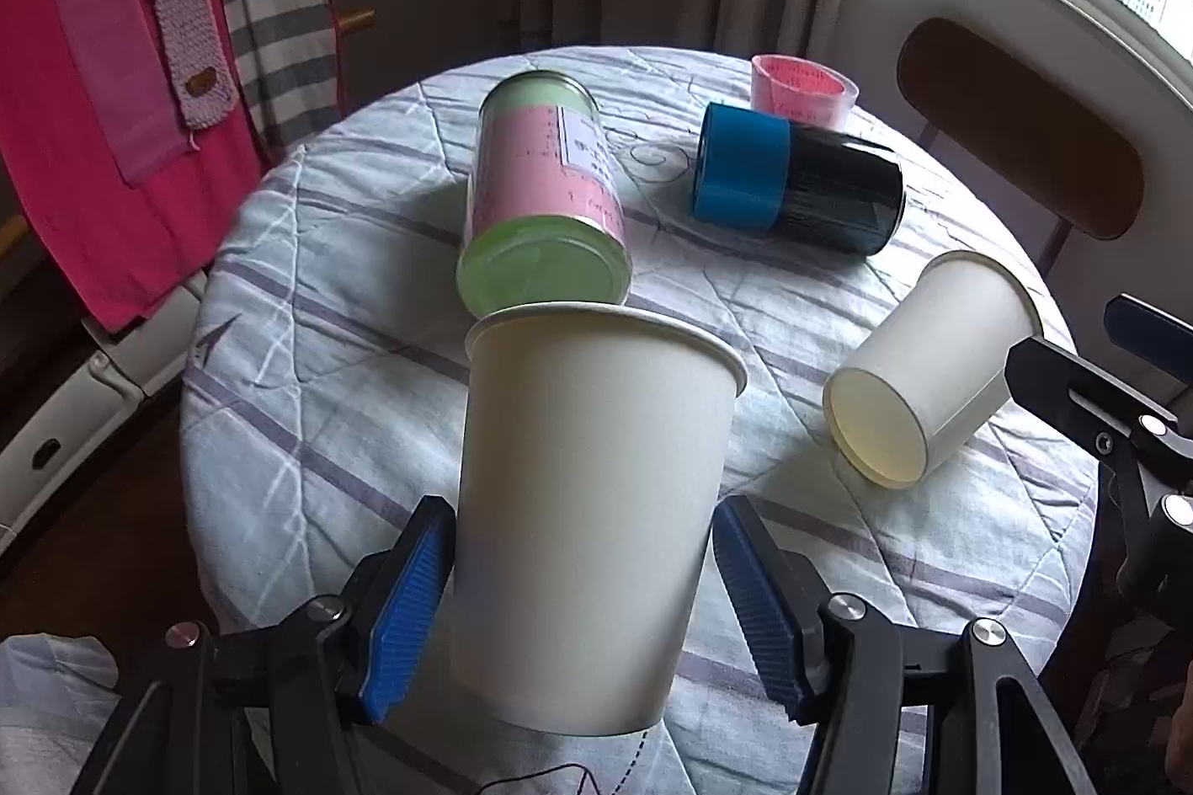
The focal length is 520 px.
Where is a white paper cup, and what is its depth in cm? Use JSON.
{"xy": [599, 412], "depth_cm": 9.8}
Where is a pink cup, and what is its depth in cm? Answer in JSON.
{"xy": [785, 93], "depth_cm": 24.8}
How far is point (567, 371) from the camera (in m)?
0.100
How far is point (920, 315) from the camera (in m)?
0.160
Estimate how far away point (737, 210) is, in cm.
24.0
